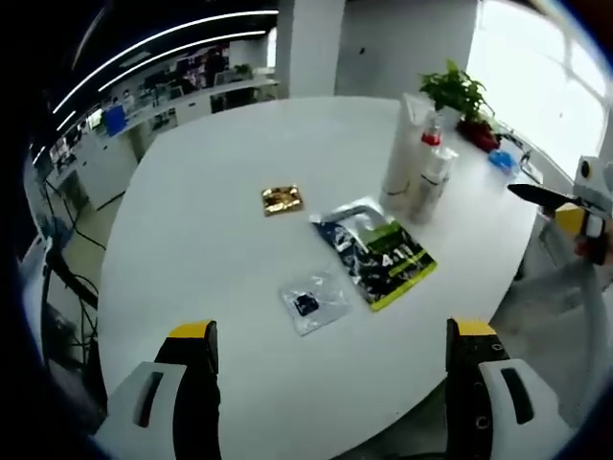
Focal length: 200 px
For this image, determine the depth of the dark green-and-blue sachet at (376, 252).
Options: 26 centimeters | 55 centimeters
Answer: 26 centimeters
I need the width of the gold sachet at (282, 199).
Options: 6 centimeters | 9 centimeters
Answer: 6 centimeters
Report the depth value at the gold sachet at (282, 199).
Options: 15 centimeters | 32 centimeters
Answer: 32 centimeters
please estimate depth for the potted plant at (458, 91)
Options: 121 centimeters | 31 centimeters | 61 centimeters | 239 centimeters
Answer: 61 centimeters
